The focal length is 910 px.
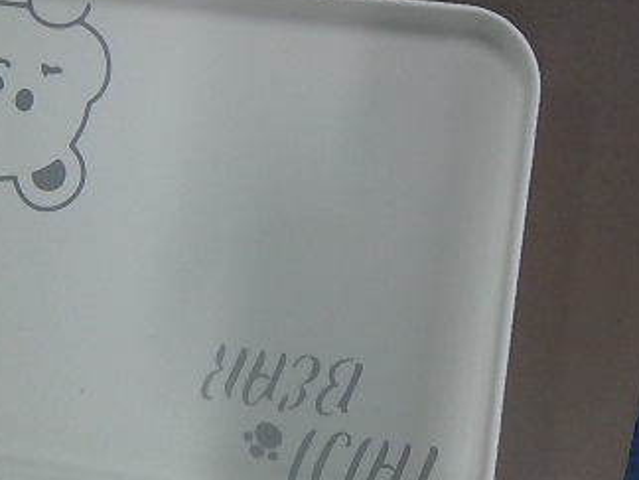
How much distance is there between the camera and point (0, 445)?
16.20 inches

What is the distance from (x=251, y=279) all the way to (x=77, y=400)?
90 mm

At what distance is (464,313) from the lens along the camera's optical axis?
37.1 cm

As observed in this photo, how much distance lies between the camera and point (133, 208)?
0.399 m

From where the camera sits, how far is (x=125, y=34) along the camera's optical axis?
39.7 cm

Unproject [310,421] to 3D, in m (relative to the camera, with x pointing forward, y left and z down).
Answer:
(0.386, 0.003, 0.075)

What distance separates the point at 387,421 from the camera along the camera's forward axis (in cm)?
38.0

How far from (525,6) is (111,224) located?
19.7 cm

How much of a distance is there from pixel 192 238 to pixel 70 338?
0.221 ft

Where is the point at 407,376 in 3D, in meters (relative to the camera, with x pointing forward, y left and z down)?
(0.377, -0.036, 0.056)

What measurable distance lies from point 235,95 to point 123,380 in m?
0.128

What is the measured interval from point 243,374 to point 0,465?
110 millimetres

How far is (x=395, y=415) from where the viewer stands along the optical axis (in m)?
0.379

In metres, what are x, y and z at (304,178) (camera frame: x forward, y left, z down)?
(0.384, 0.006, -0.026)

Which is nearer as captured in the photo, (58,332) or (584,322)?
(584,322)

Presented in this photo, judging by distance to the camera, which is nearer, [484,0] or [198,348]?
[484,0]

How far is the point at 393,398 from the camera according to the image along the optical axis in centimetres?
37.9

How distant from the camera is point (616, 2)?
358 millimetres

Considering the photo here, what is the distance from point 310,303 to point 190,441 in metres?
0.076

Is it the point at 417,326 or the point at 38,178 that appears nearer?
the point at 417,326

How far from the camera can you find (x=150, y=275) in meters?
0.398
